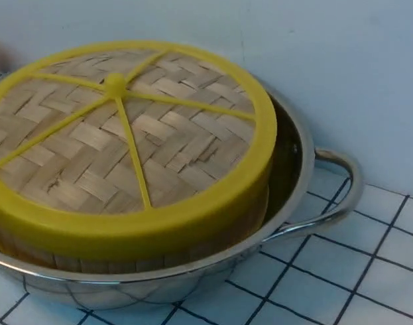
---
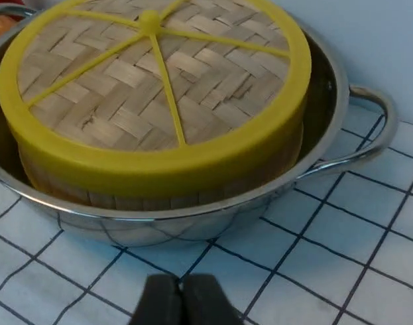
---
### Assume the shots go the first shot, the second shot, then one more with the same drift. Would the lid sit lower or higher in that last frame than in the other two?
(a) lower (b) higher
b

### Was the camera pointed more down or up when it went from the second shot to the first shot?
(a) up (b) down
a

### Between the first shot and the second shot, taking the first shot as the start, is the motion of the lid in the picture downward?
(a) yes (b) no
b

